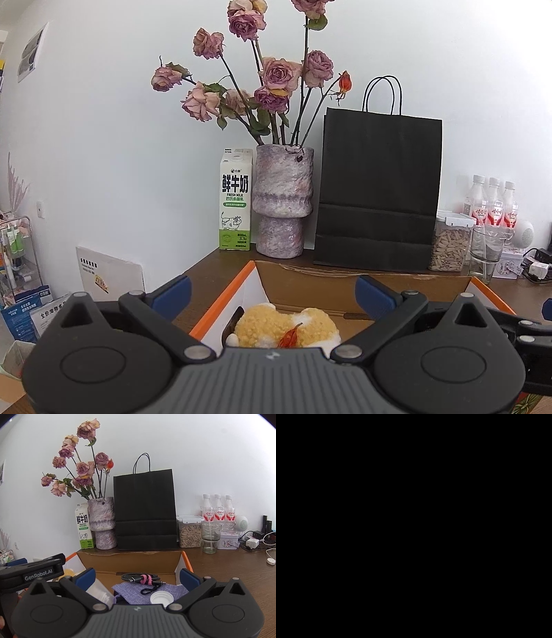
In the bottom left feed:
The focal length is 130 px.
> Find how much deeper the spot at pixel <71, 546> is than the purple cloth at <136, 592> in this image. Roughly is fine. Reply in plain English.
The spot at pixel <71, 546> sits 55 cm further back.
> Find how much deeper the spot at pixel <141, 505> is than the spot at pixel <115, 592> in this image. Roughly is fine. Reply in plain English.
The spot at pixel <141, 505> sits 30 cm further back.
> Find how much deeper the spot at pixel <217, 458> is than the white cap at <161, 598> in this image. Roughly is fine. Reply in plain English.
The spot at pixel <217, 458> sits 30 cm further back.
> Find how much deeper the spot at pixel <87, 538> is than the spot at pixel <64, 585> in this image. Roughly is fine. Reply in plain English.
The spot at pixel <87, 538> sits 56 cm further back.
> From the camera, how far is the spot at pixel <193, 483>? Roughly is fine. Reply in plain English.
Somewhere near 56 cm.
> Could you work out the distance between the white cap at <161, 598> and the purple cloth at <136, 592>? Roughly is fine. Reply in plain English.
~5 cm
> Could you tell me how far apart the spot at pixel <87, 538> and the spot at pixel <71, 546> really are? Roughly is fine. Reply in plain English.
Somewhere around 25 cm.
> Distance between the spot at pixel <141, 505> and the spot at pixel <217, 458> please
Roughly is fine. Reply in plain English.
They're about 46 cm apart.
